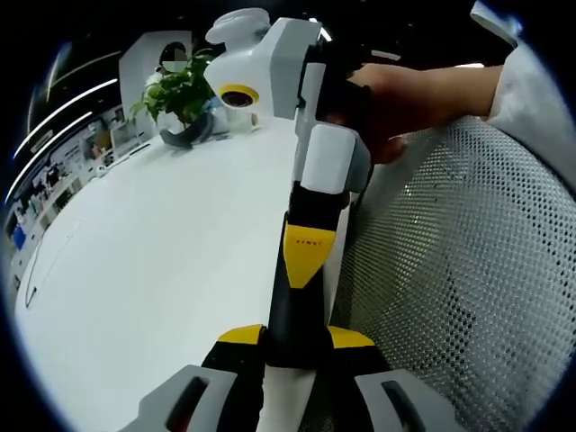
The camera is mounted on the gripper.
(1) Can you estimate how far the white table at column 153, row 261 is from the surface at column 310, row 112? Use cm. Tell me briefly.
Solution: ~21.1 cm
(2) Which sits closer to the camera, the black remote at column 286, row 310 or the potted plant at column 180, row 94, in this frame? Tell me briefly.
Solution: The black remote.
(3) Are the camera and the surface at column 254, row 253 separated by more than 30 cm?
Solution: no
